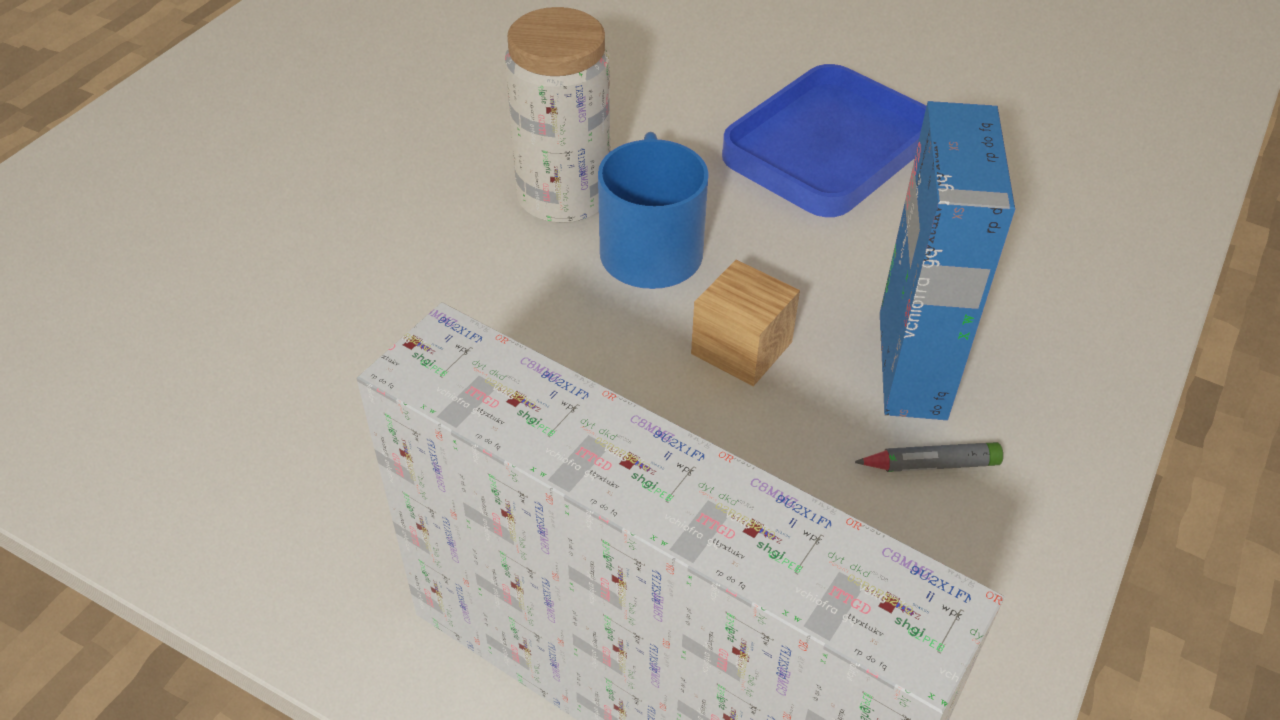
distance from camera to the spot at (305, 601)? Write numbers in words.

Sixty-nine centimetres.

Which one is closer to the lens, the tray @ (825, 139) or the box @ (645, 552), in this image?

The box.

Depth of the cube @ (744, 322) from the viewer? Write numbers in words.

Seventy-eight centimetres.

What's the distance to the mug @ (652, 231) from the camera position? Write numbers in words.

Eighty-three centimetres.

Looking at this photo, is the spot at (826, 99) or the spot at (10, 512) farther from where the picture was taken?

The spot at (826, 99).

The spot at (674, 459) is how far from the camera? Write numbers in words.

Fifty centimetres.

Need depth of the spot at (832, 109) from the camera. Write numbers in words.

One hundred two centimetres.

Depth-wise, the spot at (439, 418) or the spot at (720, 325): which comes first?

The spot at (439, 418).

